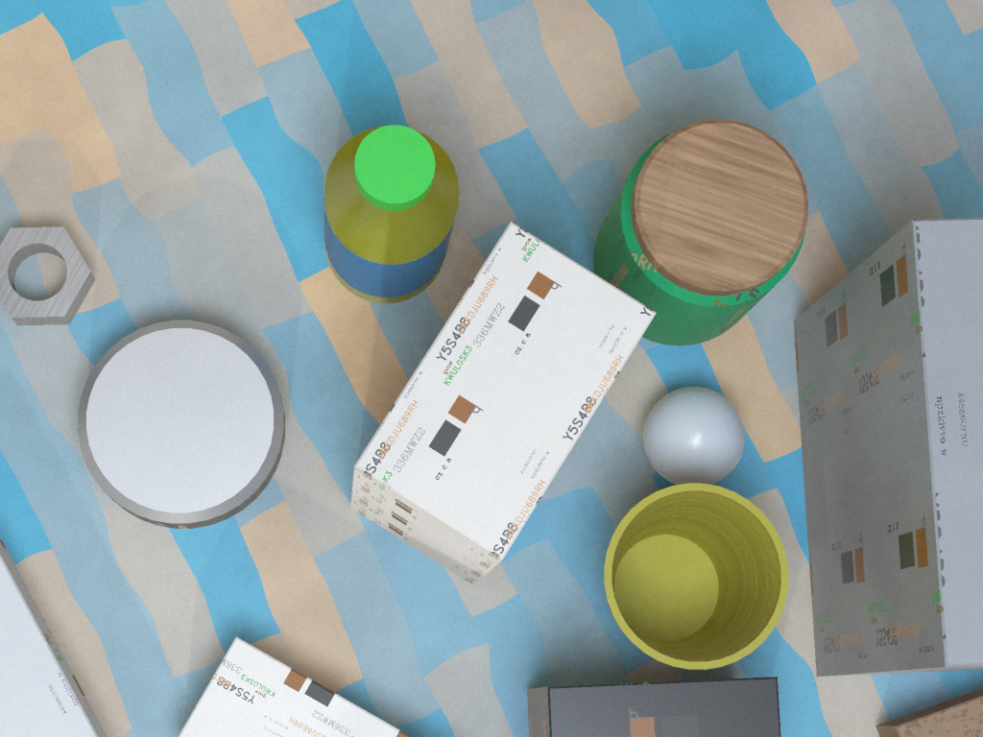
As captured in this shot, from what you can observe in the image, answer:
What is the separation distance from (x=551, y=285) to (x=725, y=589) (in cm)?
20.7

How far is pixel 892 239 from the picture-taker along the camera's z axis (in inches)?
32.86

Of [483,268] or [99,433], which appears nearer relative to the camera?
[483,268]

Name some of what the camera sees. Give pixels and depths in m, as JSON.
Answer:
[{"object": "box", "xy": [496, 405], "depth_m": 0.827}, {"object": "cup", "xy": [696, 576], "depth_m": 0.991}]

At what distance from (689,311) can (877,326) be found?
0.09 m

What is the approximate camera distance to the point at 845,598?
93.1 cm

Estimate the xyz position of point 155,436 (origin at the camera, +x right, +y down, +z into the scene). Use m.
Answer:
(-0.138, 0.028, 0.953)

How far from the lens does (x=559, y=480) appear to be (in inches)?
39.24

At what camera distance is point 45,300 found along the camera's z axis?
973mm

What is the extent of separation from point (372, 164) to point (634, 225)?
0.354 feet

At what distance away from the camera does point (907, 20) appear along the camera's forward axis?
1.04m

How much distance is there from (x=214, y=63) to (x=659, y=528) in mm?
280

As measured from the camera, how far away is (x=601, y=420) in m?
1.00

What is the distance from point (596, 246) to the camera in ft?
3.27

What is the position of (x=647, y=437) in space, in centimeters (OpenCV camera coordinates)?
(6.6, 2.9, 97.5)

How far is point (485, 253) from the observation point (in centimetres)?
100.9

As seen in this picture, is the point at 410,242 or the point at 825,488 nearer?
the point at 410,242

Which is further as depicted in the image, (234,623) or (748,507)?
(234,623)
